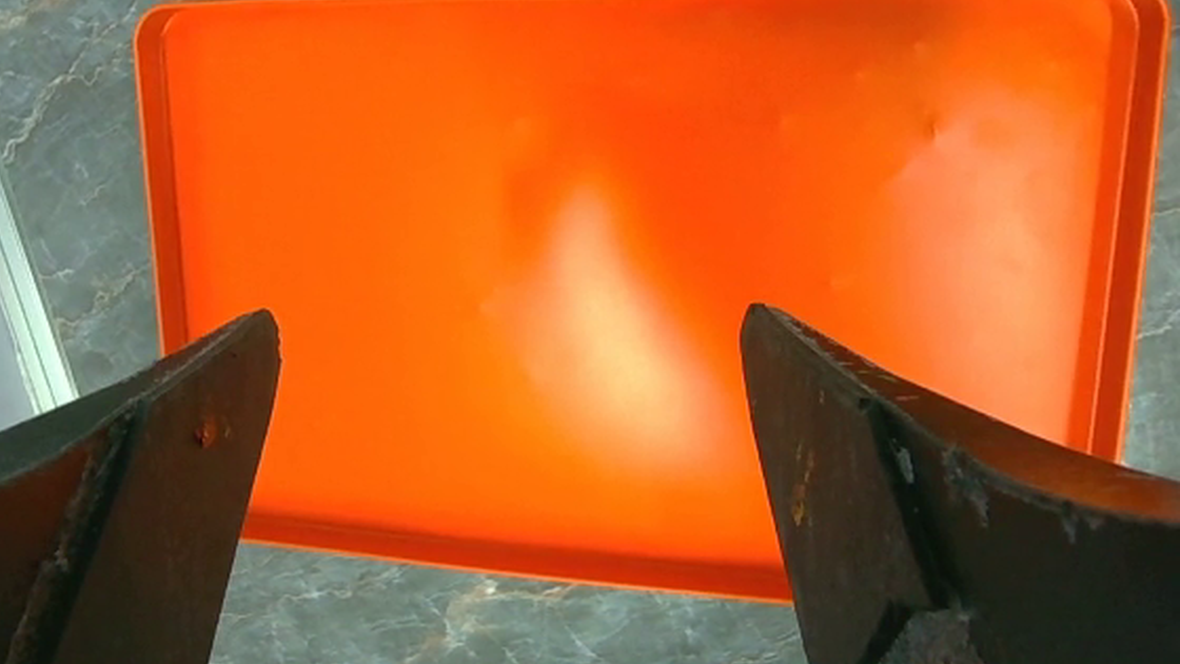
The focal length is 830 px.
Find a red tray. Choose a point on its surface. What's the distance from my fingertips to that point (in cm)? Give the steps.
Where the fingertips would meet: at (509, 325), depth: about 14.9 cm
Red tray: at (508, 209), depth: about 28.5 cm
Forward = object depth - fingertip depth = 28.5 - 14.9 = 13.6 cm
Right of the fingertips: about -0.2 cm
Down from the fingertips: about -2.3 cm
Distance = sqrt(forward^2 + right^2 + down^2) = sqrt(13.6^2 + (-0.2)^2 + (-2.3)^2) = 13.8 cm
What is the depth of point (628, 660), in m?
0.306
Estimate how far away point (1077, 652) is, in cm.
6.2
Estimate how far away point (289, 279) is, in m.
0.307
